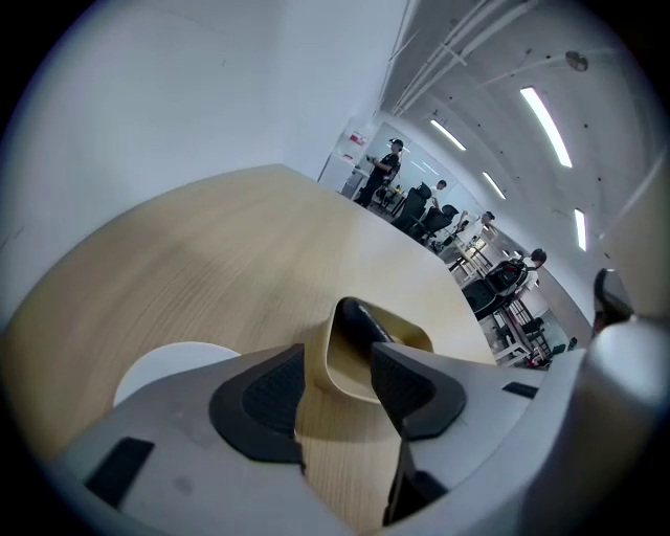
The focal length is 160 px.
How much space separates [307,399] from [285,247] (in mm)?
219

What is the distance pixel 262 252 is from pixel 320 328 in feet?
0.46

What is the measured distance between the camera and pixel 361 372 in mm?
170

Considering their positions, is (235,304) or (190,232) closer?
(235,304)

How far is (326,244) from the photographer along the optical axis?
32.7cm

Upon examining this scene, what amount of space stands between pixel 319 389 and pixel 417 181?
5342 millimetres

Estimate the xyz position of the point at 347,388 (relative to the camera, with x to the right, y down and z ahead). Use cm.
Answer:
(1.2, 13.5, 15.0)

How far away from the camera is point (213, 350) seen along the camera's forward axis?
0.358ft

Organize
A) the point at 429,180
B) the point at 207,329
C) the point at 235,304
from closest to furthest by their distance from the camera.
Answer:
the point at 207,329, the point at 235,304, the point at 429,180

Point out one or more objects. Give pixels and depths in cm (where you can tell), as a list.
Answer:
- eggplant (360, 320)
- bowl (344, 372): 16.3 cm
- white disc (169, 366)

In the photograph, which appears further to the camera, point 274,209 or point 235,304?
point 274,209

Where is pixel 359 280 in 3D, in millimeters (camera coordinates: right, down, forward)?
(45, 24, 299)

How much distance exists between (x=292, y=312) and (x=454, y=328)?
42.8cm

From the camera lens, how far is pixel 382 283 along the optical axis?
33.1 cm

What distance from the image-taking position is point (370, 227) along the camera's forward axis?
0.54 metres

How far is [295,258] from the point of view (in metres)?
0.26

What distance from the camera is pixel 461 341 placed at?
0.33 m

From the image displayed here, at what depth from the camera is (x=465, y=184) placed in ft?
12.28
